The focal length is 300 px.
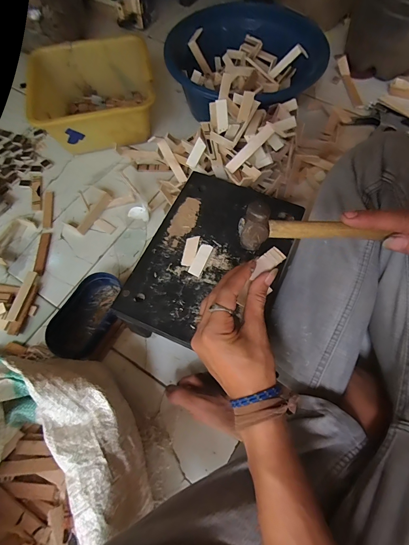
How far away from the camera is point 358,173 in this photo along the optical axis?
413mm

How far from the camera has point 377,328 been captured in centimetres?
45.1

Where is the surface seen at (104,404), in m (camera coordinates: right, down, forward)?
(-0.129, 0.170, 0.388)

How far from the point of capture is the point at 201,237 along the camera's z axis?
18.34 inches

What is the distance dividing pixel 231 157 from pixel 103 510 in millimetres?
535

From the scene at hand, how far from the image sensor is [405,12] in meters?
0.662

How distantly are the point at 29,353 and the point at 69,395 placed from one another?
0.186m

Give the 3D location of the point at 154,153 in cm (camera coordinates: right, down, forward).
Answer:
(-11.8, -27.7, 70.3)

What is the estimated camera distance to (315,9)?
0.863 meters

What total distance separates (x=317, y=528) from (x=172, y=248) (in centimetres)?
35.5

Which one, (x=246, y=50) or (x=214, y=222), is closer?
(x=214, y=222)

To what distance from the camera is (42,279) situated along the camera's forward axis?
588mm

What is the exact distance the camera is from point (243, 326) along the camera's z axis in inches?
12.07

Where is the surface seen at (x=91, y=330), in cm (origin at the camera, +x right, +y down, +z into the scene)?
(-20.0, 10.2, 53.6)

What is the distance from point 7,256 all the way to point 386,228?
0.660 meters

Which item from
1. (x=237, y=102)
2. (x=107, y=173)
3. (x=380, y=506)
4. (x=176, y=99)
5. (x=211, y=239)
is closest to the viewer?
(x=380, y=506)

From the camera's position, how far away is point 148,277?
442 millimetres

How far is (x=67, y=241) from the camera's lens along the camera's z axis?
0.622 m

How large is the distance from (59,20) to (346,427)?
1.016 meters

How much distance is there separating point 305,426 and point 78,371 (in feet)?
0.975

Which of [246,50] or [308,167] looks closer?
[308,167]

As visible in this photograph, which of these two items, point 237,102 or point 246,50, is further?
point 246,50

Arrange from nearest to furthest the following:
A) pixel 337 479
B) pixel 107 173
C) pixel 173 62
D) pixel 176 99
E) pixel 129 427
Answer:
pixel 337 479, pixel 129 427, pixel 173 62, pixel 107 173, pixel 176 99
